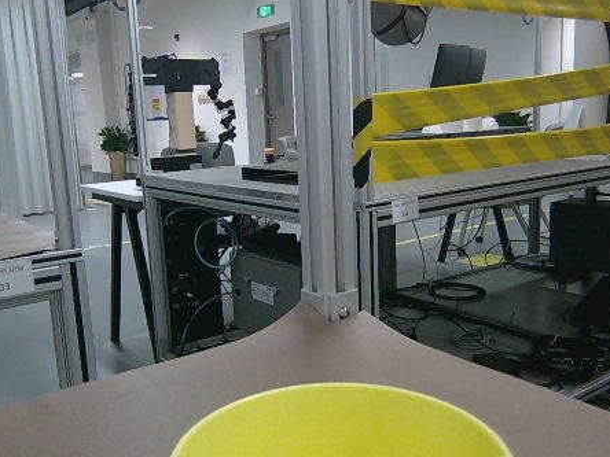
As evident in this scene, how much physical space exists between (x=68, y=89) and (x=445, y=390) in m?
0.820

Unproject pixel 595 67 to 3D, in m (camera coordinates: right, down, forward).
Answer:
(0.835, -0.463, 1.878)

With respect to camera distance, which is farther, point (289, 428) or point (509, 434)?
point (509, 434)

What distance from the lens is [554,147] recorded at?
1.794 meters

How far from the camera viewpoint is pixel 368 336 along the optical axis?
0.469m

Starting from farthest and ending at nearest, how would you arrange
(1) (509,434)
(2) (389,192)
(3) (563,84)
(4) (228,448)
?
1. (3) (563,84)
2. (2) (389,192)
3. (1) (509,434)
4. (4) (228,448)

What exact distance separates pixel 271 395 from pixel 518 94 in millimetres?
1651

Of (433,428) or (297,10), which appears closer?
(433,428)

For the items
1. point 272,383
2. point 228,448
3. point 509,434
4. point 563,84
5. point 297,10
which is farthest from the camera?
point 563,84

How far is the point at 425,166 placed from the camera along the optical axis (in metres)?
1.504

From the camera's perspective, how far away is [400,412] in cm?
18.1

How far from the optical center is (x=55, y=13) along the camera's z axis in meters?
0.960

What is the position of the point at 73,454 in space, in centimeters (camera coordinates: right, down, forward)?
(-12.0, 11.7, 32.3)

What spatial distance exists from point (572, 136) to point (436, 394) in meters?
1.652

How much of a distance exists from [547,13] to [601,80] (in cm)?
31.5

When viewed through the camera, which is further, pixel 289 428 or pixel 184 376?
pixel 184 376

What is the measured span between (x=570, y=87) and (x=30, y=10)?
1.443 m

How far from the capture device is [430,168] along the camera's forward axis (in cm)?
151.6

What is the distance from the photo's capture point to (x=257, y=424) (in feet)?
0.588

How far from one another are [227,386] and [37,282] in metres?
0.671

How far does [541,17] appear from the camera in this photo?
1713mm

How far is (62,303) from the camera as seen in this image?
0.986 meters

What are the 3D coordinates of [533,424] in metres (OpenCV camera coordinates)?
(0.121, 0.104, 0.341)
